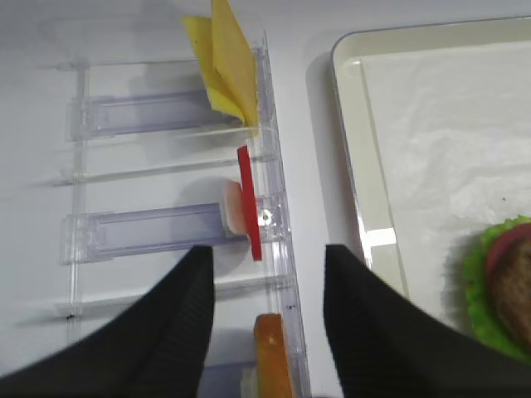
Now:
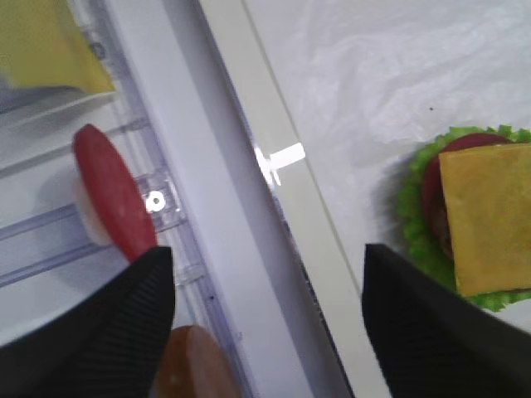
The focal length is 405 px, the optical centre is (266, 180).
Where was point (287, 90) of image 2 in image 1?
[385, 158]
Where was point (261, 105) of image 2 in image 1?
[363, 165]
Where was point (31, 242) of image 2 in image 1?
[167, 226]
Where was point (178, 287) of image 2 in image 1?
[266, 290]
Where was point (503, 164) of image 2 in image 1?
out of view
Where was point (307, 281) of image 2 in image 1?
hidden
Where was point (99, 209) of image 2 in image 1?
[247, 203]
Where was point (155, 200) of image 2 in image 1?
[265, 216]
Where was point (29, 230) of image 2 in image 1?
[167, 217]
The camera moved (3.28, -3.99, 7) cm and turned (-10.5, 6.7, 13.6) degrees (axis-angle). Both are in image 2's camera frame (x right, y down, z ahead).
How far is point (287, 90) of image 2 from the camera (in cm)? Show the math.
Same point in image 1: (385, 158)
Lens distortion: small
Corrected for the turn = (385, 158) rotated by (10.5, -6.7, -13.6) degrees = (321, 62)
Parallax in x = 321 - 287 = 34 px
Pixels from centre = 321 - 266 = 55 px
Depth = (focal length * move right - pixels from centre * move ahead) / parallax = (405 * 3.28 - 55 * 7) / 34 = (1328.4 - 385) / 34 = 943.4 / 34 = 27.7 cm
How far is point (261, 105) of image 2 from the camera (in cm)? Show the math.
Same point in image 1: (363, 165)
Lens distortion: small
Corrected for the turn = (363, 165) rotated by (10.5, -6.7, -13.6) degrees = (301, 74)
Parallax in x = 301 - 261 = 40 px
Pixels from centre = 301 - 266 = 35 px
Depth = (focal length * move right - pixels from centre * move ahead) / parallax = (405 * 3.28 - 35 * 7) / 40 = (1328.4 - 245) / 40 = 1083.4 / 40 = 27.1 cm
